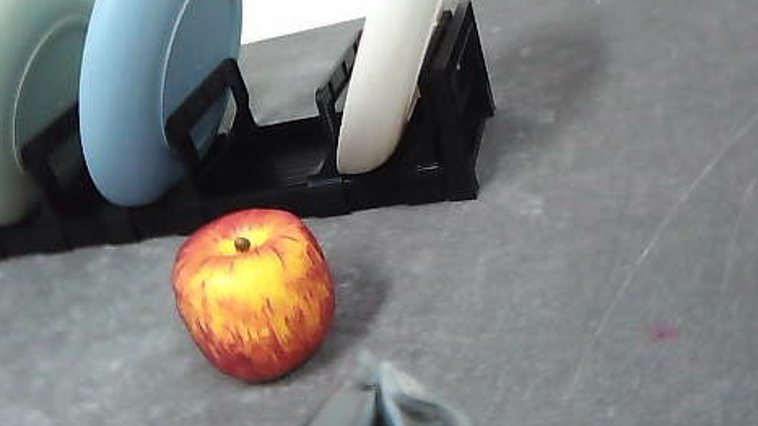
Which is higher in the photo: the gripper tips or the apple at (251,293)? the apple at (251,293)
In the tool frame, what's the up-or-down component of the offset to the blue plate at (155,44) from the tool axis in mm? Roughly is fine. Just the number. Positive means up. +26
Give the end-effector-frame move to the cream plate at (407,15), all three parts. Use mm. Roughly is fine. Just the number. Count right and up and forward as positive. [+14, +46, +242]
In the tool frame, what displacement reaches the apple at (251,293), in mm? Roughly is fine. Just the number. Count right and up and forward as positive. [-53, -60, +161]
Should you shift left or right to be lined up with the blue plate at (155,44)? left
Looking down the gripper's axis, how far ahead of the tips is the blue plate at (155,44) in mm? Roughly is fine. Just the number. 297
